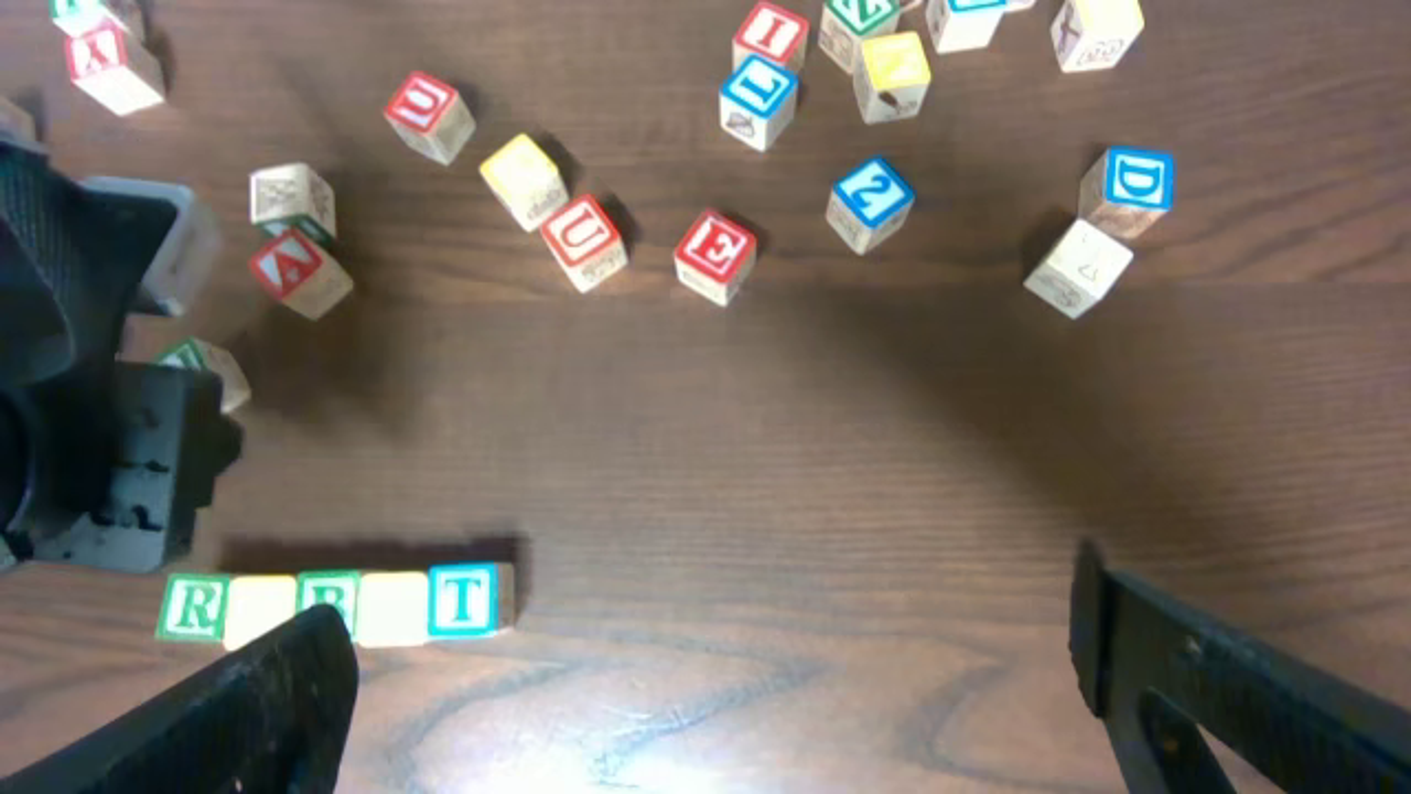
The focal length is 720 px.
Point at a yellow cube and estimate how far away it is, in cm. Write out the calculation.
Position in the image: (393, 594)
Edges: (392, 574), (392, 645)
Size in pixels = 645 - 574 = 71 px
Physical size: about 3.0 cm
Depth = focal length * physical size / size in pixels = 720 * 3.0 / 71 = 30.4 cm
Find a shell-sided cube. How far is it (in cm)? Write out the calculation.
Position in the image: (761, 87)
Edges: (736, 137), (778, 67)
Size in pixels = sqrt((778 - 736)^2 + (137 - 67)^2) = 82 px
Physical size: about 4.0 cm
Depth = focal length * physical size / size in pixels = 720 * 4.0 / 82 = 35.1 cm
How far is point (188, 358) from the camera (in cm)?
34.2
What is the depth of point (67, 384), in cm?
21.9
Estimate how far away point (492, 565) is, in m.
0.311
